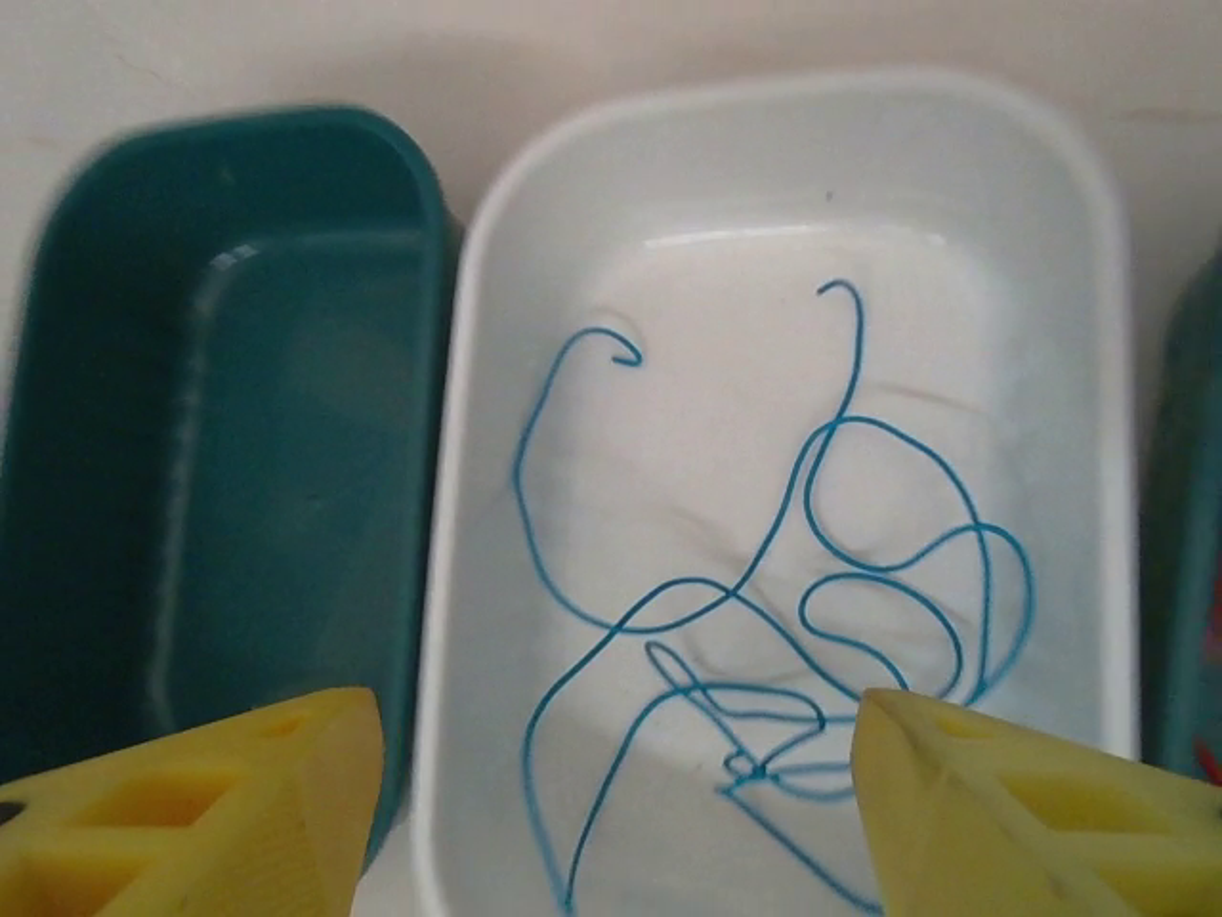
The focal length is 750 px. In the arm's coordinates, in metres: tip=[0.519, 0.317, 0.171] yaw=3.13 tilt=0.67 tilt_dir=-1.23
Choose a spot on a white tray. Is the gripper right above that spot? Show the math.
White tray: at (745, 191)
Going straight down, the gripper lands at: (740, 636)
Error right in the picture ≈ 0.007 m
Error up in the picture ≈ 0.137 m
Picture right, in the arm's axes = (cos(yaw), sin(yaw)) = (cos(3.13), sin(3.13)) = (-1.000, 0.012)
Picture up, in the arm's axes = (-sin(yaw), cos(yaw)) = (-0.012, -1.000)
Move = error right × picture right + error up × picture up = 0.007 × (-1.000, 0.012) + 0.137 × (-0.012, -1.000) = (-0.009, -0.137) m
Goal = tip + move = (0.519, 0.317) + (-0.009, -0.137) = (0.510, 0.180) m
Distance to move = √((-0.009)² + (-0.137)²) = 0.137 m
Lined up (within 0.02 m)? 0.137 ≥ 0.02, so no
